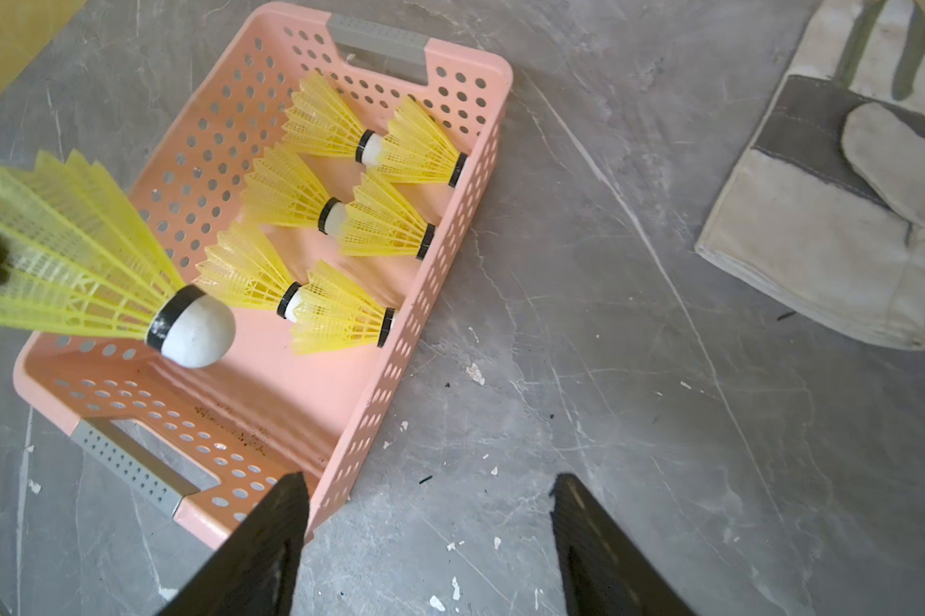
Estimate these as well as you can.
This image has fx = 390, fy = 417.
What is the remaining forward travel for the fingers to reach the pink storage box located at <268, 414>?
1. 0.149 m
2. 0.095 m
1.
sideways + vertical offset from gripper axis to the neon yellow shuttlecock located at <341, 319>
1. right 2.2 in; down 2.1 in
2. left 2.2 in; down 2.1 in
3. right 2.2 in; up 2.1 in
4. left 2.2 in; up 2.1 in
2.
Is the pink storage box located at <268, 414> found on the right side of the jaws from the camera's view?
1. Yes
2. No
2.
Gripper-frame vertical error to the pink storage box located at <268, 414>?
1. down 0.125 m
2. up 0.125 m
1.
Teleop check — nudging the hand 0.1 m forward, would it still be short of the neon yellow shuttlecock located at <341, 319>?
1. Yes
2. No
1.
